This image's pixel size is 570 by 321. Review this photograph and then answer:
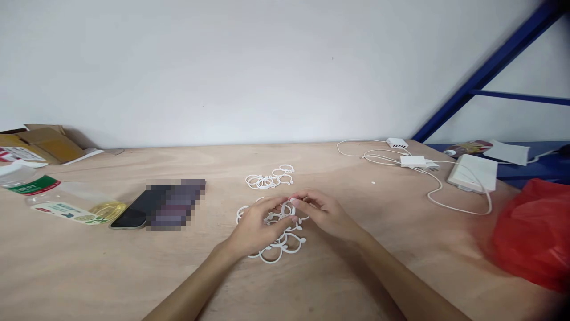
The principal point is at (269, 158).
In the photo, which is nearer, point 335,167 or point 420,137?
point 335,167

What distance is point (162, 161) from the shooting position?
0.530 meters

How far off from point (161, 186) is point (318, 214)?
1.329 ft

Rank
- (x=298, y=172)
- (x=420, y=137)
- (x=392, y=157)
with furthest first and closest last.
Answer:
(x=420, y=137) → (x=392, y=157) → (x=298, y=172)

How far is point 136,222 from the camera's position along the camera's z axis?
31.4 centimetres

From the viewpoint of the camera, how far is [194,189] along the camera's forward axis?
39.1 cm

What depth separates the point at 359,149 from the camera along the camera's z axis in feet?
1.854

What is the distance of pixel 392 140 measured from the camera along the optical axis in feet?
1.935

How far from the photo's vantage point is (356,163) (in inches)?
19.15

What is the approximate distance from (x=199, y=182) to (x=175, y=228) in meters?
0.164

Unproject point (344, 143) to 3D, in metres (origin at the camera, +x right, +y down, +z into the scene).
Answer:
(0.329, -0.090, 0.607)

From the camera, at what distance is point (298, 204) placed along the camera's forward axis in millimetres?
245

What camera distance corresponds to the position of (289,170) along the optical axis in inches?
17.65

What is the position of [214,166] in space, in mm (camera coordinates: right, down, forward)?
(-199, 36, 493)

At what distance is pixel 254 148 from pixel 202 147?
0.245m

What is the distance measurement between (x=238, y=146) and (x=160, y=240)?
0.443 meters

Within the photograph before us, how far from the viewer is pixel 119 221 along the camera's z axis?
1.049 feet

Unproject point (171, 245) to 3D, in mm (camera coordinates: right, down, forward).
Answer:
(-195, 226, 274)

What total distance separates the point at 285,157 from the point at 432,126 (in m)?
0.645

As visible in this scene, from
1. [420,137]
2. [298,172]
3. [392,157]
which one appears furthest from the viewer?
[420,137]

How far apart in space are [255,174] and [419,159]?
0.530 m

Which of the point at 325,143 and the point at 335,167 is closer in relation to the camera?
the point at 335,167

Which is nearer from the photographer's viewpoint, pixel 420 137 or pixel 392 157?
pixel 392 157
